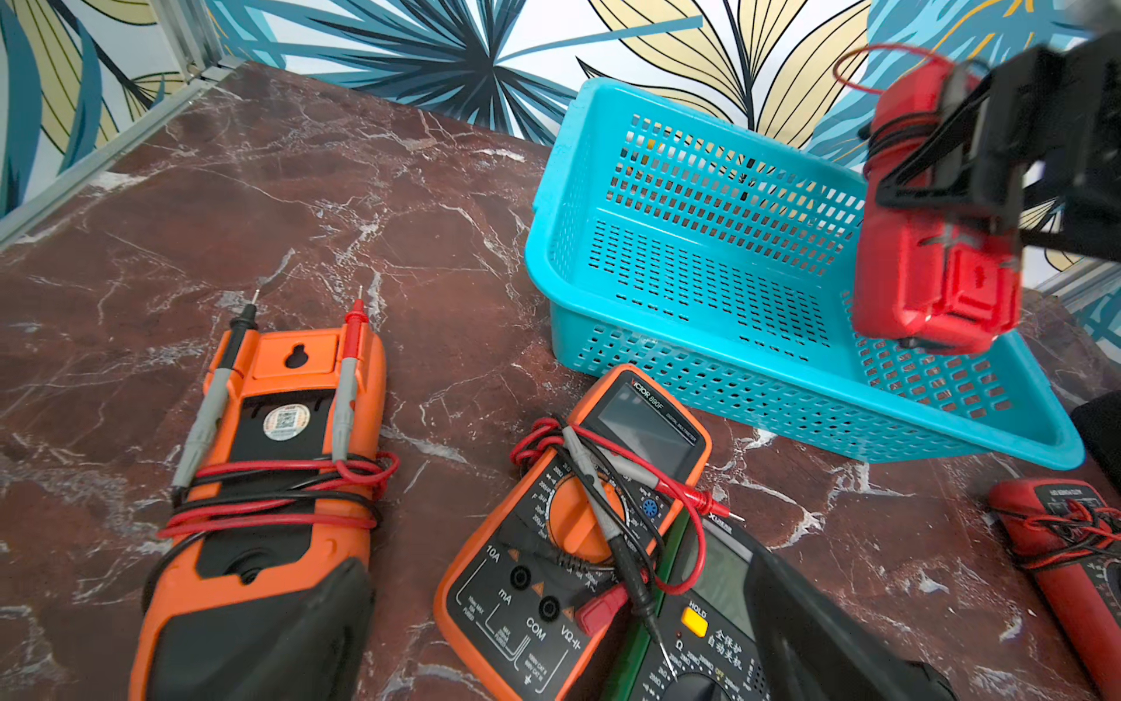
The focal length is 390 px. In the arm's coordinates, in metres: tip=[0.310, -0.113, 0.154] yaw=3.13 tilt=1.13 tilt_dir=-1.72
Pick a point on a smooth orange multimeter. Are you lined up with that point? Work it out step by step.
Smooth orange multimeter: at (263, 597)
Going straight down, the gripper lands at: (491, 613)
Error right in the picture ≈ -0.092 m
Error up in the picture ≈ 0.003 m
Picture right, in the arm's axes = (cos(yaw), sin(yaw)) = (cos(3.13), sin(3.13)) = (-1.000, 0.012)
Picture up, in the arm's axes = (-sin(yaw), cos(yaw)) = (-0.012, -1.000)
Move = error right × picture right + error up × picture up = -0.092 × (-1.000, 0.012) + 0.003 × (-0.012, -1.000) = (0.092, -0.004) m
New position = tip + move = (0.310, -0.113) + (0.092, -0.004) = (0.402, -0.117) m
Length of the move = √(0.092² + (-0.004)²) = 0.092 m
Lined up (within 0.02 m)? 0.092 ≥ 0.02, so no
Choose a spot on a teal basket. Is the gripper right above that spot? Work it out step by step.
Teal basket: at (690, 249)
Going straight down, the gripper lands at: (491, 613)
Error right in the picture ≈ 0.182 m
Error up in the picture ≈ 0.313 m
Picture right, in the arm's axes = (cos(yaw), sin(yaw)) = (cos(3.13), sin(3.13)) = (-1.000, 0.012)
Picture up, in the arm's axes = (-sin(yaw), cos(yaw)) = (-0.012, -1.000)
Move = error right × picture right + error up × picture up = 0.182 × (-1.000, 0.012) + 0.313 × (-0.012, -1.000) = (-0.186, -0.311) m
New position = tip + move = (0.310, -0.113) + (-0.186, -0.311) = (0.124, -0.424) m
Length of the move = √((-0.186)² + (-0.311)²) = 0.362 m
Lined up (within 0.02 m)? 0.362 ≥ 0.02, so no
